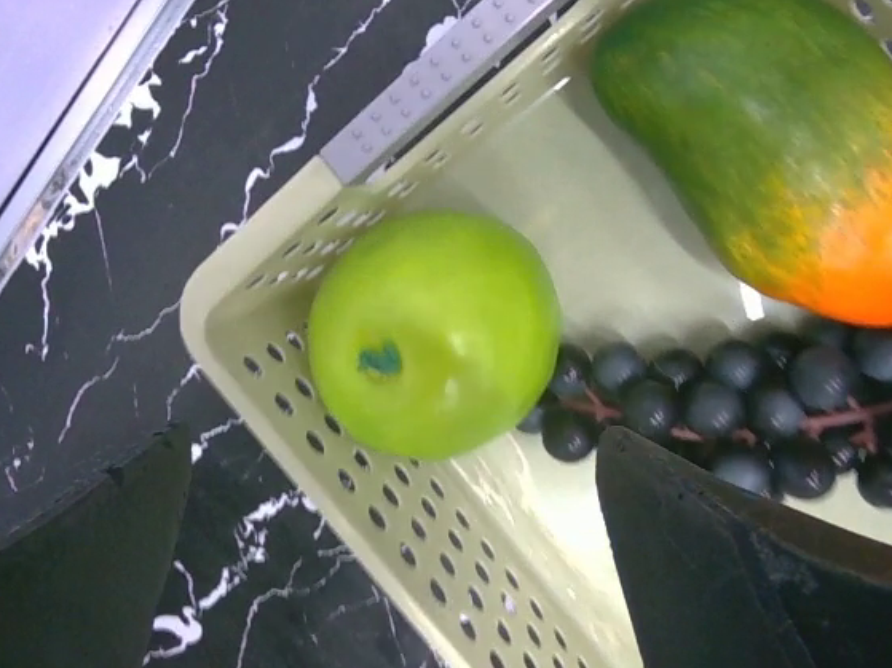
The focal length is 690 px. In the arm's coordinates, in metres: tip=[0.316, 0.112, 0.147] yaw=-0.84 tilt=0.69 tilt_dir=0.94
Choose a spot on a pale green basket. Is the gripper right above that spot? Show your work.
Pale green basket: pixel (476, 530)
Where the gripper would land: (419, 391)
Gap right in the image: about 0.014 m
Gap up in the image: about -0.066 m
Image right, in the arm's axes = (cos(yaw), sin(yaw)) = (cos(-0.84), sin(-0.84)) = (0.667, -0.745)
Image up, in the arm's axes = (-sin(yaw), cos(yaw)) = (0.745, 0.667)
Move = gap right * image right + gap up * image up = 0.014 * (0.667, -0.745) + (-0.066) * (0.745, 0.667) = (-0.040, -0.054) m
New position = tip + move = (0.316, 0.112) + (-0.040, -0.054) = (0.276, 0.058) m
Distance to move = sqrt((-0.040)^2 + (-0.054)^2) = 0.067 m
Lined up (within 0.02 m)? 0.067 >= 0.02, so no
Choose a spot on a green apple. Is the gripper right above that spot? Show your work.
Green apple: pixel (434, 310)
Where the gripper would land: (419, 391)
Gap right in the image: about 0.004 m
Gap up in the image: about 0.022 m
Image right, in the arm's axes = (cos(yaw), sin(yaw)) = (cos(-0.84), sin(-0.84)) = (0.667, -0.745)
Image up, in the arm's axes = (-sin(yaw), cos(yaw)) = (0.745, 0.667)
Move = gap right * image right + gap up * image up = 0.004 * (0.667, -0.745) + 0.022 * (0.745, 0.667) = (0.019, 0.012) m
New position = tip + move = (0.316, 0.112) + (0.019, 0.012) = (0.335, 0.124) m
Distance to move = sqrt(0.019^2 + 0.012^2) = 0.022 m
Lined up (within 0.02 m)? 0.022 >= 0.02, so no
